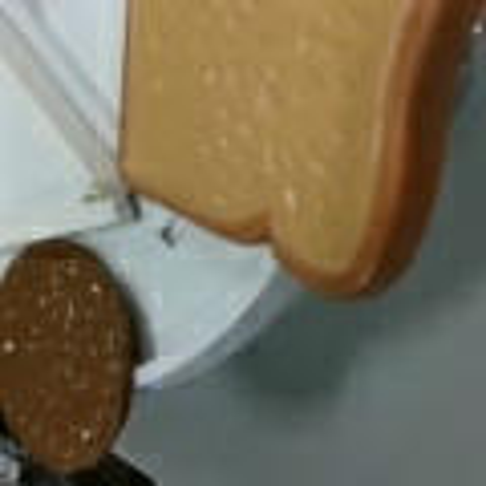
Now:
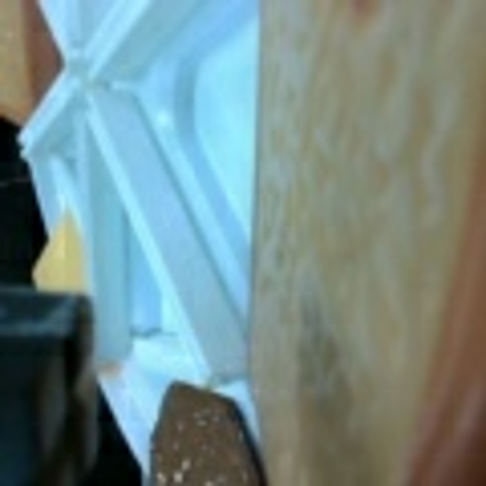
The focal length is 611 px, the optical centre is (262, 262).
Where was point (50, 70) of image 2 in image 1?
out of view
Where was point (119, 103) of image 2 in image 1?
out of view
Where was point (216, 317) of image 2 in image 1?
[90, 144]
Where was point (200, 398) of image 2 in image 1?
[51, 256]
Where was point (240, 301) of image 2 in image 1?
[106, 136]
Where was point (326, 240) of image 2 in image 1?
[214, 16]
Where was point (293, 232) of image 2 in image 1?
[177, 32]
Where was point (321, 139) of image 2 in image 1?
out of view
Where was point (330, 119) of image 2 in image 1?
out of view
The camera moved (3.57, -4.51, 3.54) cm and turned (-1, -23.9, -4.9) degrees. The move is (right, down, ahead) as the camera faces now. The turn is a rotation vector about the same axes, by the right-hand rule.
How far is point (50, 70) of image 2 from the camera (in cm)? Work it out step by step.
Same point in image 1: out of view, so can't triangulate
Depth ≈ 23.3 cm
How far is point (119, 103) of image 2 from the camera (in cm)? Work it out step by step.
Same point in image 1: out of view, so can't triangulate
Depth ≈ 15.0 cm
